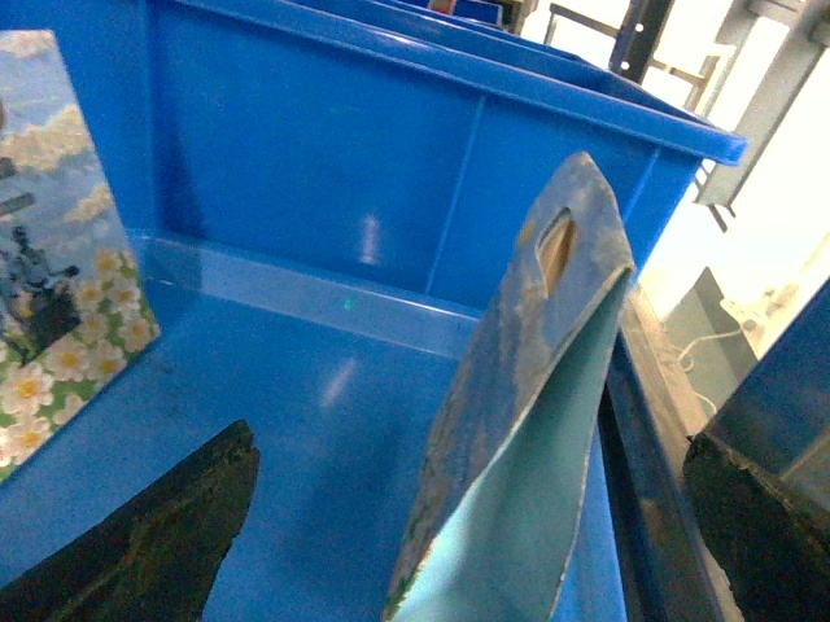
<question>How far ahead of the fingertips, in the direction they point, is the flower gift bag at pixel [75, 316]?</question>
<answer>13.4 cm</answer>
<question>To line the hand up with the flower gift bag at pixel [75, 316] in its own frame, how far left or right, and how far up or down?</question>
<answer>left by 17.7 cm, down by 5.0 cm</answer>
